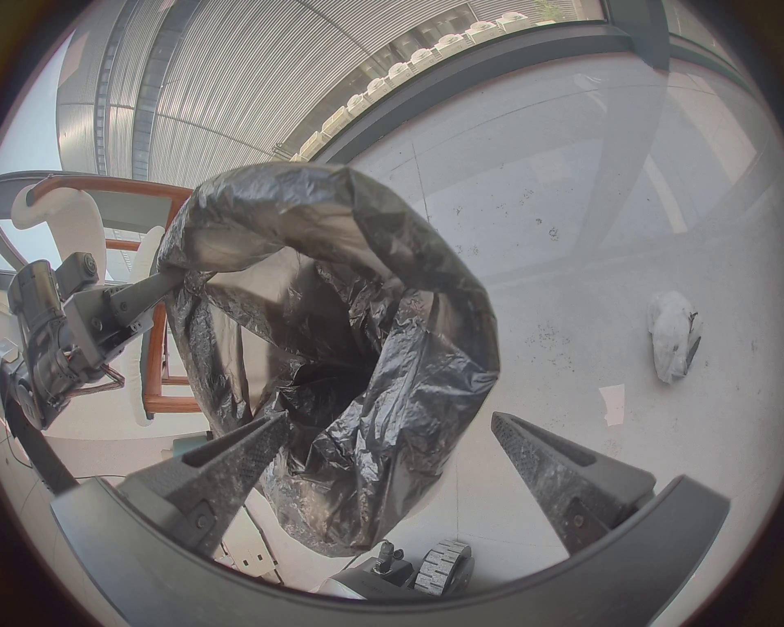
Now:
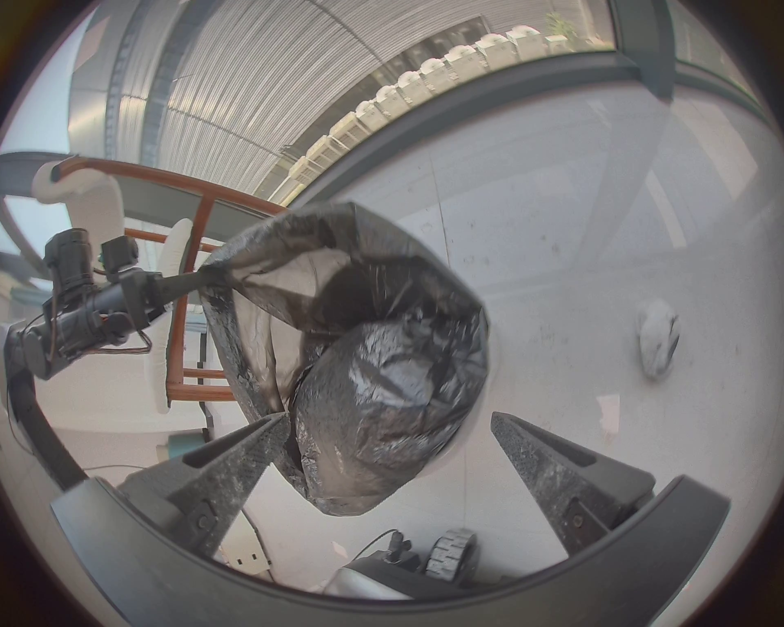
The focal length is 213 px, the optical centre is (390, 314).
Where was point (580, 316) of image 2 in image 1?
[584, 310]
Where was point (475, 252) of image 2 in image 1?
[463, 240]
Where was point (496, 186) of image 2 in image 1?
[484, 166]
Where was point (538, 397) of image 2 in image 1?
[536, 403]
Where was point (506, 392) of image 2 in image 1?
[504, 396]
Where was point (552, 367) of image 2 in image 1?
[552, 370]
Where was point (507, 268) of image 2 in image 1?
[499, 257]
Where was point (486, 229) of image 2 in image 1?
[475, 214]
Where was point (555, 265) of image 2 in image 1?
[554, 252]
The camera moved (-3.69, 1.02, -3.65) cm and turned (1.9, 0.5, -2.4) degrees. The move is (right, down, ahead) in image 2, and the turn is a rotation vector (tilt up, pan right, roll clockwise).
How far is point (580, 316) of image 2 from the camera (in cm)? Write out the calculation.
Match in image 1: (584, 310)
Lens distortion: too large to triangulate
Estimated depth ≈ 26.5 cm
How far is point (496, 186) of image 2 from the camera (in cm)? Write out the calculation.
Match in image 1: (484, 166)
Lens distortion: too large to triangulate
Estimated depth ≈ 36.4 cm
